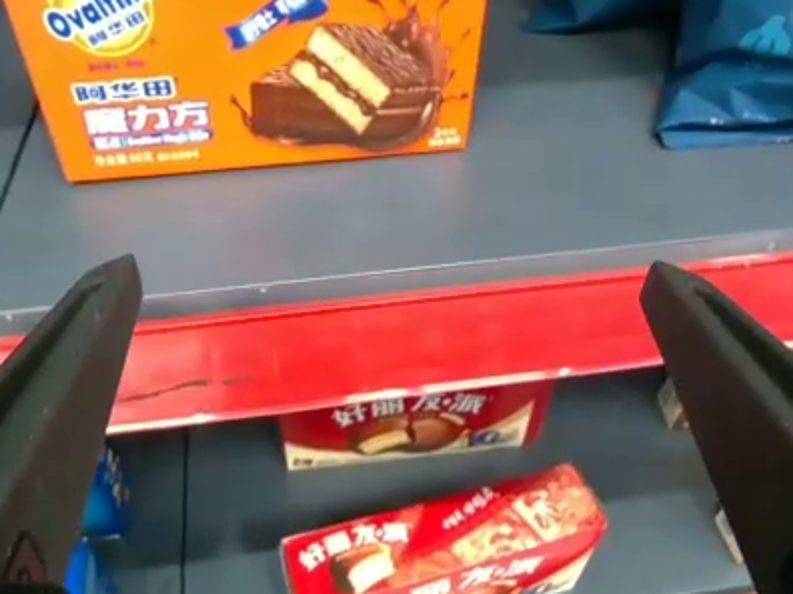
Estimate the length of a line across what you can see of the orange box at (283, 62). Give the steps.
Actual span ≈ 18.4 cm
Endpoints: (25, 62), (479, 62)
Span in pixels = 479 − 25 = 454 px
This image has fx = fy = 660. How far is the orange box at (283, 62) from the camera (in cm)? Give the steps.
Depth = focal length × actual span ÷ span in pixels = 660 × 18.4 ÷ 454 = 26.7 cm
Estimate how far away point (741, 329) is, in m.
0.101
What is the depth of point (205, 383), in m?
0.237
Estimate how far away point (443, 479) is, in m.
0.645
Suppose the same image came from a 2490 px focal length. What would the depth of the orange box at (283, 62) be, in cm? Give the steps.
Depth = focal length × actual span ÷ span in pixels = 2490 × 18.4 ÷ 454 = 100.9 cm
